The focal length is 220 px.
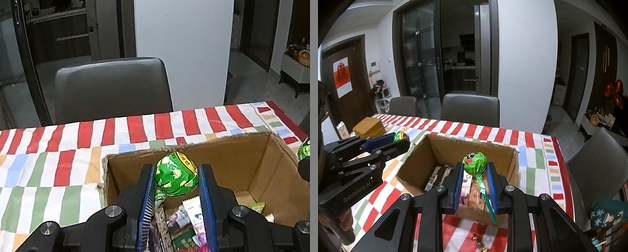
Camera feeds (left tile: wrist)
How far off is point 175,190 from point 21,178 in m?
0.454

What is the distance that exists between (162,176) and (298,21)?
2669mm

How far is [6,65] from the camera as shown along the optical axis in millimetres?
1306

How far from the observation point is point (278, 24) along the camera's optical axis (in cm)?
215.9

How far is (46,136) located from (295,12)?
2580 mm

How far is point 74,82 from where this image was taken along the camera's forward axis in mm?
659

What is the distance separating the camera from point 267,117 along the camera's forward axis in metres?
0.563

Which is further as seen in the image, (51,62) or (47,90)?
(51,62)

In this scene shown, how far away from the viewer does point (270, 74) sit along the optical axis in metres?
2.559

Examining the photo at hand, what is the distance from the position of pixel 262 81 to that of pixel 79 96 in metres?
2.355

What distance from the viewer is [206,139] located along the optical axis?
0.511 m

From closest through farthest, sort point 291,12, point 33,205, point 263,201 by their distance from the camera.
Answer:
point 263,201 → point 33,205 → point 291,12

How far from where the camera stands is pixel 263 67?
2.743m

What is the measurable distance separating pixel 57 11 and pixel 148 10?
265.1cm

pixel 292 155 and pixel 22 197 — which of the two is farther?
pixel 22 197

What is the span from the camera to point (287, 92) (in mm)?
2163

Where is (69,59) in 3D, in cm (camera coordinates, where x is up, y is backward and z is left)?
(100.5, -311.6, 135.3)

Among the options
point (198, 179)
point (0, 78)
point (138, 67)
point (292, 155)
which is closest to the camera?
point (198, 179)

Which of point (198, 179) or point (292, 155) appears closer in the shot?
point (198, 179)

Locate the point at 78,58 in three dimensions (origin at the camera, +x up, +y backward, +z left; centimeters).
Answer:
(100.5, -309.0, 119.7)

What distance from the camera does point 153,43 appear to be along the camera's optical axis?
1241 millimetres

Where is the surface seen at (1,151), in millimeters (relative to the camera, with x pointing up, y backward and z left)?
(-75, -498, 431)

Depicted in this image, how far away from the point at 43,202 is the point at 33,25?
333.1cm
